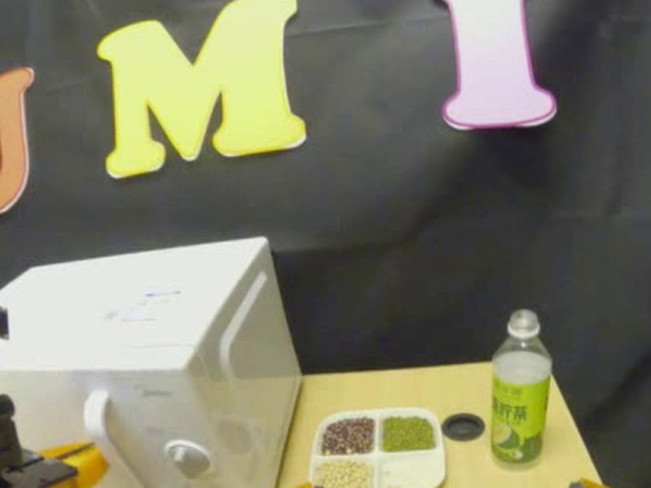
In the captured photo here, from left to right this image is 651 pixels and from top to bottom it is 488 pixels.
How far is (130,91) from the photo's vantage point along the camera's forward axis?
30.04 inches

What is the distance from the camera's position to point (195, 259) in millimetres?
610

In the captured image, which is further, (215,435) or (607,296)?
(607,296)

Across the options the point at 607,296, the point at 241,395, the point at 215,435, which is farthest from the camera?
the point at 607,296

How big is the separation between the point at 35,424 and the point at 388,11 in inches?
30.30

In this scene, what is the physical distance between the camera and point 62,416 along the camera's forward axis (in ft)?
1.342

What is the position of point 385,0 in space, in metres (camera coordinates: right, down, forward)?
(0.068, -0.433, 0.671)

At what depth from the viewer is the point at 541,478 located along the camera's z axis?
43.2 cm

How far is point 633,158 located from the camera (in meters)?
0.640

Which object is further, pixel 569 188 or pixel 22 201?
pixel 22 201

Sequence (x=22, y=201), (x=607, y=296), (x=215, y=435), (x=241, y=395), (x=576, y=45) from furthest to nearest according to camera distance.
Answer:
(x=22, y=201), (x=607, y=296), (x=576, y=45), (x=241, y=395), (x=215, y=435)

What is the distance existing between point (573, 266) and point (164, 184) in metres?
0.699

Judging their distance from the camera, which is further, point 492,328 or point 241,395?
point 492,328

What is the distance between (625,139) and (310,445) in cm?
68.2

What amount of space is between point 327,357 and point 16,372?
1.834 feet

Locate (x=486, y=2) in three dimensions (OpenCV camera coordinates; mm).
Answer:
(213, -423, 624)

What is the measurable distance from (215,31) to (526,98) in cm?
50.9

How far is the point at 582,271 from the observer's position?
2.337 feet

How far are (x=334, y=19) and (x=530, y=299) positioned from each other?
1.994 feet

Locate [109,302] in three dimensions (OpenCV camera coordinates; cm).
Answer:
(-24.7, 6.5, 51.1)

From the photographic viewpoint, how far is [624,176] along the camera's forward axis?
2.145 feet

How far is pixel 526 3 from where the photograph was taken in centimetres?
60.7

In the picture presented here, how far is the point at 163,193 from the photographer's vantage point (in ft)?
2.653
